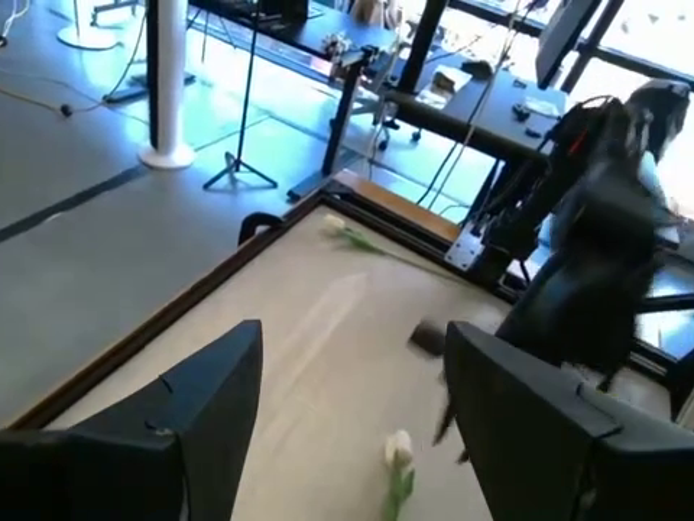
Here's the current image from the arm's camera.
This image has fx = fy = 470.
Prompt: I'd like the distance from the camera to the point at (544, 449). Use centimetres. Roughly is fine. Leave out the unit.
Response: 7

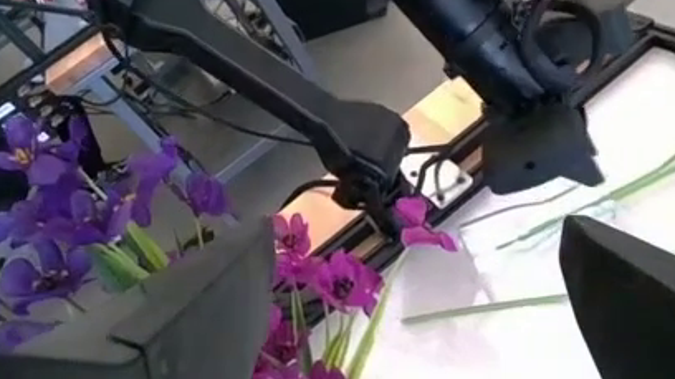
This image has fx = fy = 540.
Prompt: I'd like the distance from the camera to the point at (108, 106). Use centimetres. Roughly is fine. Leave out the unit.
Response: 179

